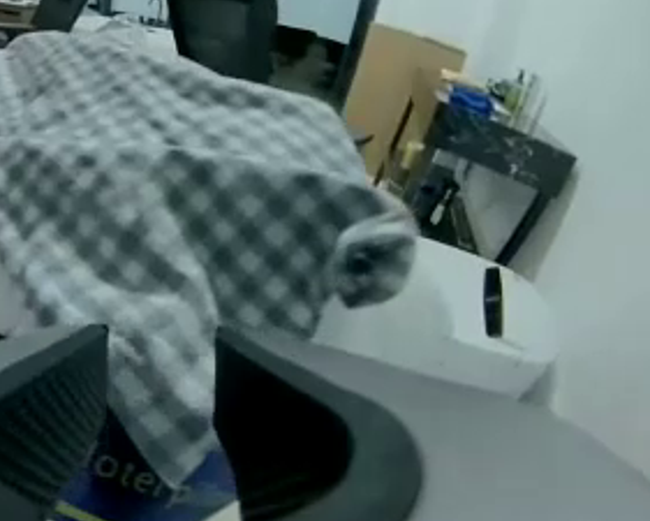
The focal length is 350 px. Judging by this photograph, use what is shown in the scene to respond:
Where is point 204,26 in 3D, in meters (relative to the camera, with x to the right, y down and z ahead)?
(-0.276, -0.617, 0.760)

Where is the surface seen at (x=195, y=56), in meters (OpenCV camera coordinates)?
(-0.359, -0.622, 0.906)

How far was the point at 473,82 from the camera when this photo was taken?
1.805 metres

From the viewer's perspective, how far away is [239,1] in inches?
23.66

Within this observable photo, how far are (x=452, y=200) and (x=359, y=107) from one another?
48.67 inches

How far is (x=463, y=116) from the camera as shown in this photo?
110.5 cm

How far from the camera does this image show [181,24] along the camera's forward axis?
832mm

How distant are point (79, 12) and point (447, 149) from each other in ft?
5.486

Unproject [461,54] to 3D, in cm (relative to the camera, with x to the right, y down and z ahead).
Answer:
(93.8, -117.8, 206.0)

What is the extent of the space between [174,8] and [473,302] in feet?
3.847

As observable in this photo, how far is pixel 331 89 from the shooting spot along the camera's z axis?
273.1 centimetres

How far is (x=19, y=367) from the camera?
57 millimetres

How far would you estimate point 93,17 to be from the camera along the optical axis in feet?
7.290

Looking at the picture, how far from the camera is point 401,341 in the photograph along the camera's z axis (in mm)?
930

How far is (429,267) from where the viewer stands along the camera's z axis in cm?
106.6
